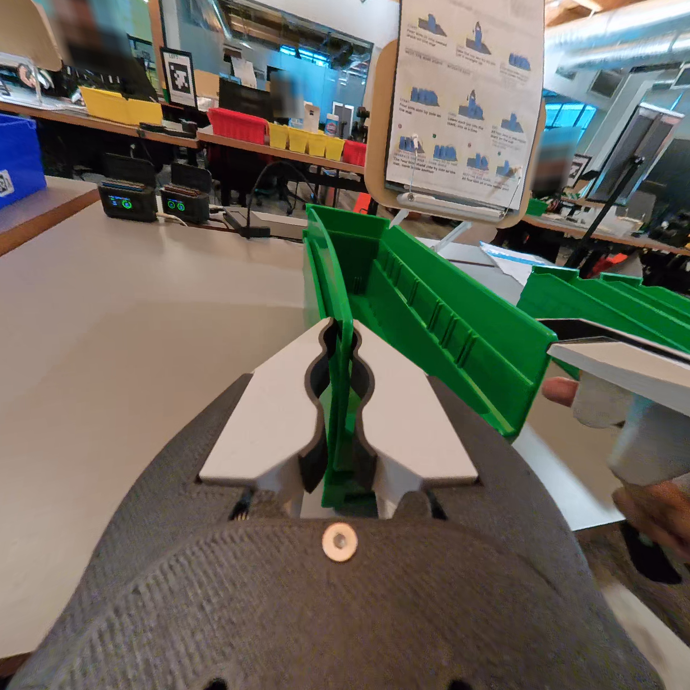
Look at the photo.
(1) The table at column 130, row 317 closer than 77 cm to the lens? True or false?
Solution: true
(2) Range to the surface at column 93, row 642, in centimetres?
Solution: 4.0 cm
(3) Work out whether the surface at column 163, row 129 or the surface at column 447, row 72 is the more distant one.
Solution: the surface at column 163, row 129
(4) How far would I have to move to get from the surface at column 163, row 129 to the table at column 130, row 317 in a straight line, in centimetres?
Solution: 165.2 cm
